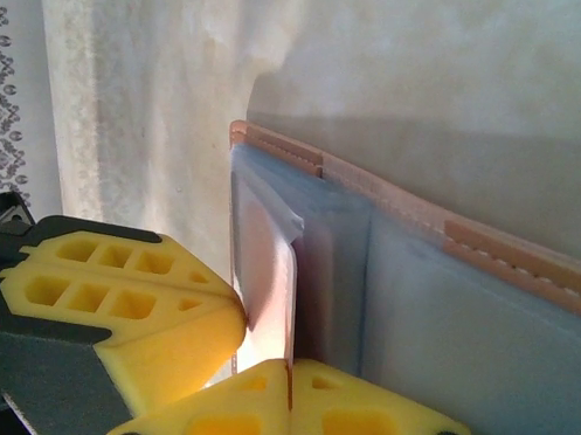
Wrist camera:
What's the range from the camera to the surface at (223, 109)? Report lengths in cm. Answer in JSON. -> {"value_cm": 16.7}
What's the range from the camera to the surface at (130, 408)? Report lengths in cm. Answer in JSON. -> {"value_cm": 11.8}
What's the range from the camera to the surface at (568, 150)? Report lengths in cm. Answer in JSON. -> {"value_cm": 7.0}
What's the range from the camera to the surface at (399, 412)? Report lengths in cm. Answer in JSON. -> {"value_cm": 7.0}
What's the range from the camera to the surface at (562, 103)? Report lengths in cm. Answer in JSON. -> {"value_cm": 7.0}
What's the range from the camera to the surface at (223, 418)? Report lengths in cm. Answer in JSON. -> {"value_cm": 7.1}
